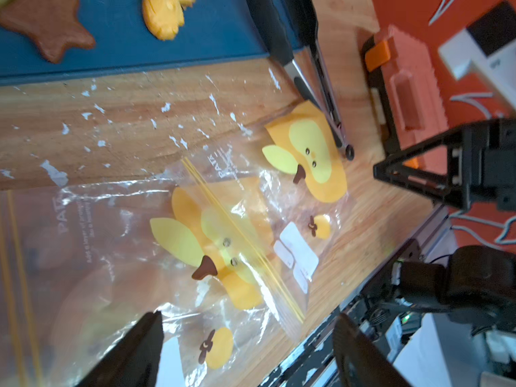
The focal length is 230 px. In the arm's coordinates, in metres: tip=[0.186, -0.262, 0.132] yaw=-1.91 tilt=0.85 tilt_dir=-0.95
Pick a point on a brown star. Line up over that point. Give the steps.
Brown star: at (45, 20)
Where the gripper would land: (172, 284)
Offset right in the image ≈ -0.102 m
Offset up in the image ≈ 0.175 m
Image right, in the arm's axes = (cos(yaw), sin(yaw)) = (cos(-1.91), sin(-1.91)) = (-0.333, -0.943)
Image up, in the arm's axes = (-sin(yaw), cos(yaw)) = (0.943, -0.333)
Move = offset right · image right + offset up · image up = -0.102 · (-0.333, -0.943) + 0.175 · (0.943, -0.333) = (0.199, 0.038) m
Goal = tip + move = (0.186, -0.262) + (0.199, 0.038) = (0.385, -0.224) m
Length of the move = √(0.199² + 0.038²) = 0.203 m
Lined up before the move (within 0.02 m)? 0.203 ≥ 0.02, so no
